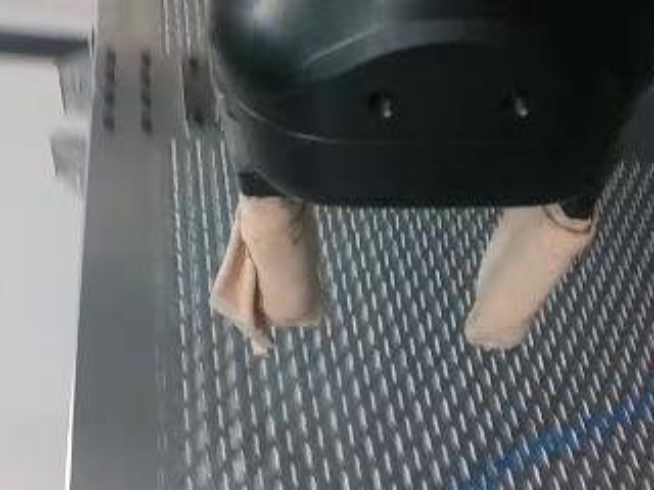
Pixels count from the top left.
- Estimate how far from the lens the point at [458, 360] is.
A) 105.4 cm B) 68.6 cm C) 29.1 cm D) 44.7 cm
- D)
- What's the distance from my viewpoint to the point at [172, 21]?
A) 118.3 cm B) 64.4 cm
- B)
- depth from camera for the point at [123, 301]
A) 120.2 cm B) 71.7 cm C) 42.8 cm
- C)
- Camera distance of the point at [19, 333]?
A) 19.1 cm B) 9.0 cm C) 40.7 cm
- C)
- Range to the point at [70, 156]?
A) 53.7 cm B) 36.5 cm
- A)
